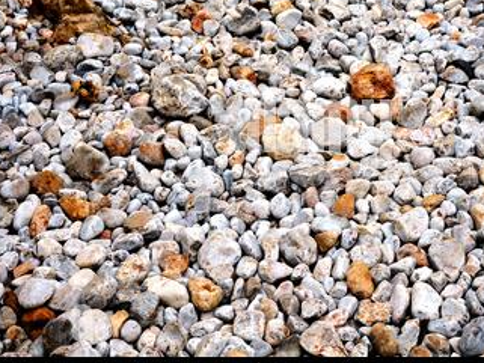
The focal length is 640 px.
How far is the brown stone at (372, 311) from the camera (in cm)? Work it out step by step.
Edges: (355, 314), (391, 314)
Real span ~ 11.5 cm
Apparent span = 391 - 355 = 36 px
Distance = focal length * real span / apparent span = 640 * 11.5 / 36 = 204.4 cm
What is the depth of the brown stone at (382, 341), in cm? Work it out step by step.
Edges: (383, 323), (383, 356)
Real span ~ 10.2 cm
Apparent span = 356 - 323 = 33 px
Distance = focal length * real span / apparent span = 640 * 10.2 / 33 = 197.8 cm
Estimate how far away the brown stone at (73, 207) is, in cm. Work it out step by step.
Edges: (60, 207), (92, 207)
Real span ~ 11.5 cm
Apparent span = 92 - 60 = 32 px
Distance = focal length * real span / apparent span = 640 * 11.5 / 32 = 230.0 cm
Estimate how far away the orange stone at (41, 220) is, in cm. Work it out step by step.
Edges: (45, 204), (34, 237)
Real span ~ 12.4 cm
Apparent span = sqrt((45 - 34)**2 + (237 - 204)**2) = 35 px
Distance = focal length * real span / apparent span = 640 * 12.4 / 35 = 226.7 cm
